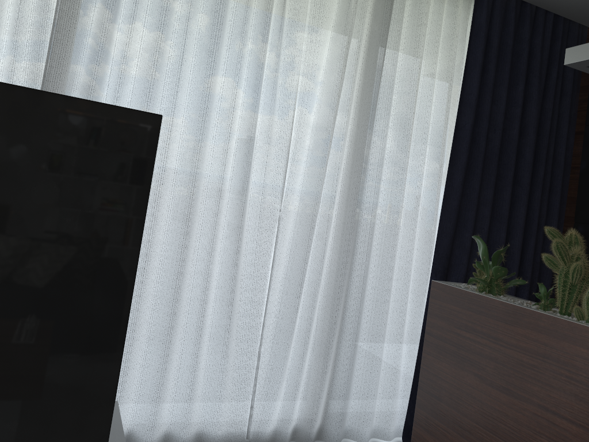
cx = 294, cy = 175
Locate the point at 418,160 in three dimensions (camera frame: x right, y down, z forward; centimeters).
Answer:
(68, -8, 279)

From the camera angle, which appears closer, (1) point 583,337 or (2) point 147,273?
(1) point 583,337

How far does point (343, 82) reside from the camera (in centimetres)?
254

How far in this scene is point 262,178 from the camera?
7.91ft

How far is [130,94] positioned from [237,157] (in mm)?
552

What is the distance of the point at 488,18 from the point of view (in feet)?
9.43

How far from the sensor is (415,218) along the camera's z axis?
109 inches

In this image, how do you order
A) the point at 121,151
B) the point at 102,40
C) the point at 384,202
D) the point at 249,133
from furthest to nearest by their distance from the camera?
the point at 384,202 → the point at 249,133 → the point at 102,40 → the point at 121,151

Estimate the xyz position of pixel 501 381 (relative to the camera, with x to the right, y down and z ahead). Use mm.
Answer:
(635, 632, 1561)

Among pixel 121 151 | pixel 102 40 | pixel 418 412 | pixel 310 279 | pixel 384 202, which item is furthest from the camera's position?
pixel 384 202

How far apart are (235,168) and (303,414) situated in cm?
127

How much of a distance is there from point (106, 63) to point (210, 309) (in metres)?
1.18

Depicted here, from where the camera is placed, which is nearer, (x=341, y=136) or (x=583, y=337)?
(x=583, y=337)

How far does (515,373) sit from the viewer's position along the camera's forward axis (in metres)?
1.52

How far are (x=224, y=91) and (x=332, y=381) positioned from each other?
1.55 metres

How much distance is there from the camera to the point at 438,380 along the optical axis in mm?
1806

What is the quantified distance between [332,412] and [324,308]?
53 cm

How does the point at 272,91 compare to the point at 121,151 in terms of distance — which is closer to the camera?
the point at 121,151

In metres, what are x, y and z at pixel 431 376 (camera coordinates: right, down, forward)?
(0.50, 0.73, 1.84)

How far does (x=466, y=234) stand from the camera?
2.83 metres

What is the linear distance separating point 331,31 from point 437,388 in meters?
1.73

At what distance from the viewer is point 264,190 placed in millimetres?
2413

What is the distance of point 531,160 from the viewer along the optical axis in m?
2.98
